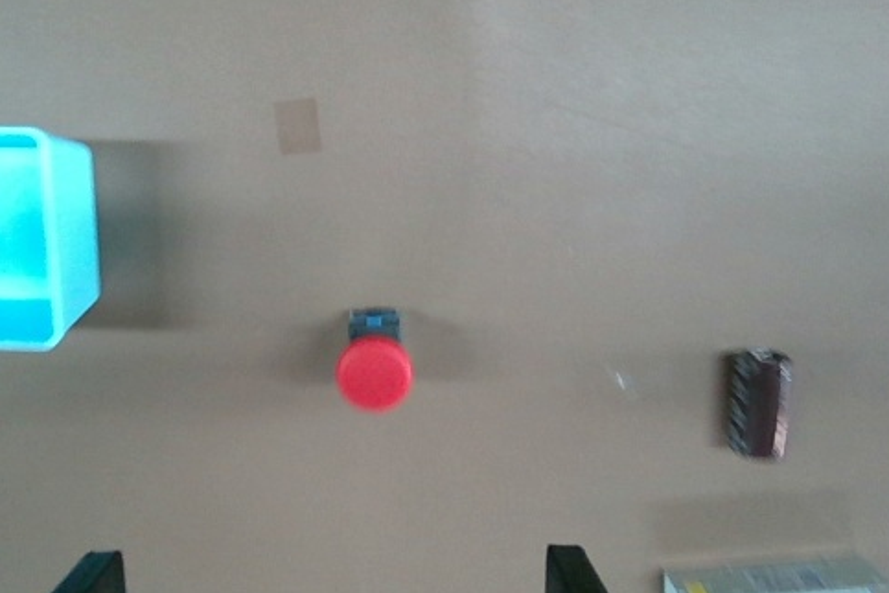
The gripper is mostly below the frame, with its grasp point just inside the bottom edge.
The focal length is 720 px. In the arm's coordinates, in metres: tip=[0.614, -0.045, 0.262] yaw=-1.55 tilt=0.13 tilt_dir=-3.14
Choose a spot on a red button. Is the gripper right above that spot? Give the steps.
Red button: pixel (372, 365)
Where the gripper would land: (367, 310)
Offset right in the picture ~ 0.003 m
Offset up in the picture ~ -0.014 m
Picture right, in the arm's axes = (cos(yaw), sin(yaw)) = (cos(-1.55), sin(-1.55)) = (0.021, -1.000)
Picture up, in the arm's axes = (-sin(yaw), cos(yaw)) = (1.000, 0.021)
Move = offset right * picture right + offset up * picture up = 0.003 * (0.021, -1.000) + (-0.014) * (1.000, 0.021) = (-0.014, -0.003) m
New position = tip + move = (0.614, -0.045) + (-0.014, -0.003) = (0.600, -0.048) m
Length of the move = sqrt((-0.014)**2 + (-0.003)**2) = 0.014 m
Lined up (within 0.02 m)? 0.014 < 0.02, so yes
